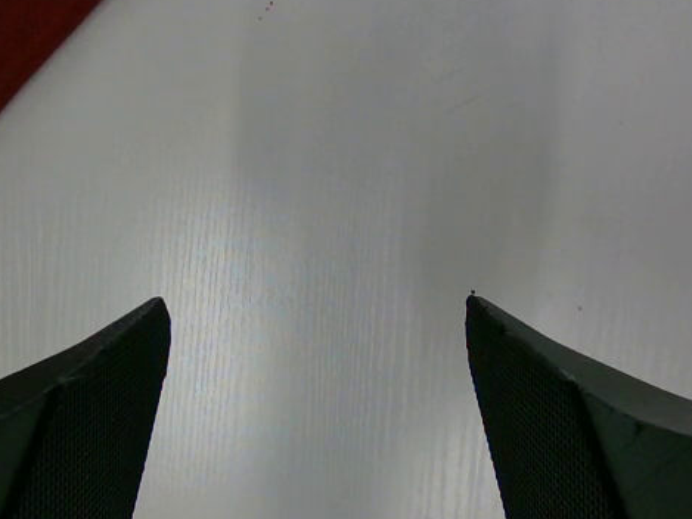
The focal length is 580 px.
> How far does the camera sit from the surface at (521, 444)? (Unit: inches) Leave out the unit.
4.4
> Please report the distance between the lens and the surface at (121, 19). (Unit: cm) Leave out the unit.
26.1
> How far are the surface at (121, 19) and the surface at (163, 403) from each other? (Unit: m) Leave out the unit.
0.184
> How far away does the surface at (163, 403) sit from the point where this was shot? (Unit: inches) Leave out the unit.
10.9
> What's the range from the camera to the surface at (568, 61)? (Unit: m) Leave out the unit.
0.233
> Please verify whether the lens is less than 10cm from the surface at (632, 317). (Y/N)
N
